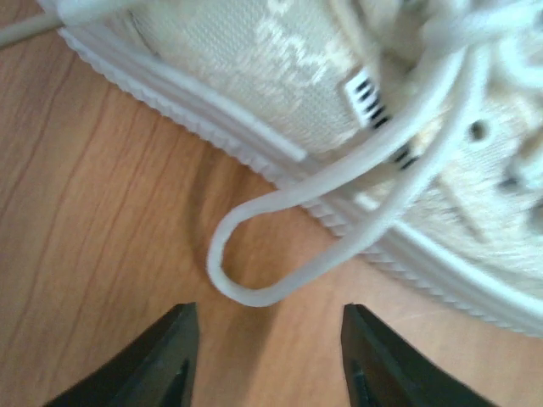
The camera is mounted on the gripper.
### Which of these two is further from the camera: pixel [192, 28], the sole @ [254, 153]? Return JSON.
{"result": "sole @ [254, 153]"}

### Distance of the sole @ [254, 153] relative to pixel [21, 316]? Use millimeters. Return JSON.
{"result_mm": 101}

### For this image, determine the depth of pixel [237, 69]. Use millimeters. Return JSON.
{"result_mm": 69}

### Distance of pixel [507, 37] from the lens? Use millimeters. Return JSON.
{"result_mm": 63}

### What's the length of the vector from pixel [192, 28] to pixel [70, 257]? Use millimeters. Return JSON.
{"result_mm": 92}

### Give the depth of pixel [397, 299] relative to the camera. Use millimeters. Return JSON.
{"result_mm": 128}

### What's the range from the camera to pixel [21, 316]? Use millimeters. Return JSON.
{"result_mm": 116}

